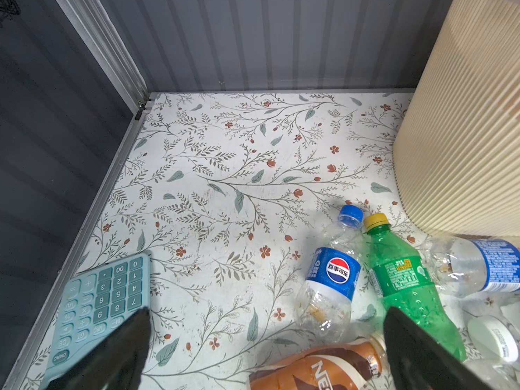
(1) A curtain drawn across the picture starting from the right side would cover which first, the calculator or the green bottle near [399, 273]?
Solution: the green bottle
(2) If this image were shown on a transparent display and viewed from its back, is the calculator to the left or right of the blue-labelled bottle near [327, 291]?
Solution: right
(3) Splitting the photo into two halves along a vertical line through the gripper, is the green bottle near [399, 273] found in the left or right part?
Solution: right
